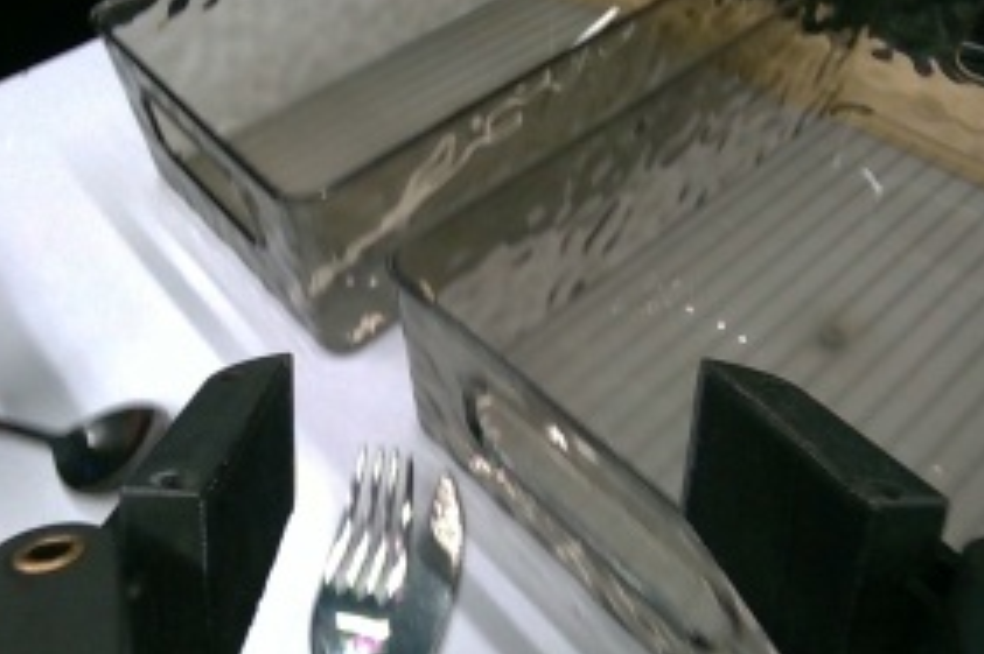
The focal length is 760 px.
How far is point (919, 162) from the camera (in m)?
0.313
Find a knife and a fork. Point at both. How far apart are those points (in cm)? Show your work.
Knife: pixel (418, 624), depth ≈ 21.2 cm
Fork: pixel (362, 578), depth ≈ 22.3 cm
Offset across the image ≈ 1.9 cm
Depth offset = 22.3 - 21.2 = 1.1 cm
Straight-line distance = sqrt(offset across the image^2 + depth offset^2) = sqrt(1.9^2 + 1.1^2) = 2.2 cm
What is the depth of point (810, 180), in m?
0.312
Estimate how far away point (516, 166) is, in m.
0.274
